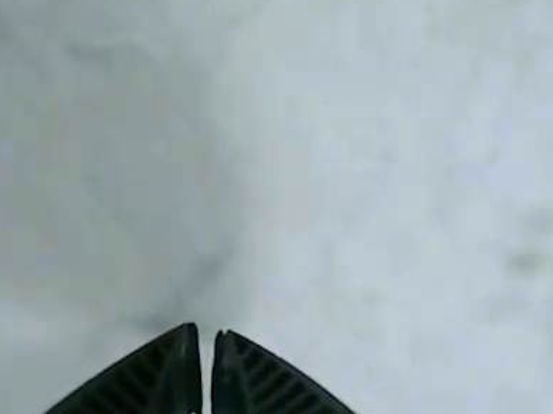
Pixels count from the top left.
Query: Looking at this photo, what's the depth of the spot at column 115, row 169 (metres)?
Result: Looking through the camera, the spot at column 115, row 169 is about 0.114 m away.
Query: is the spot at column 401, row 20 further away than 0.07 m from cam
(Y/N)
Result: Y
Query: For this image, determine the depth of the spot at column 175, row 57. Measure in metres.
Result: The spot at column 175, row 57 lies at roughly 0.109 m from the camera.
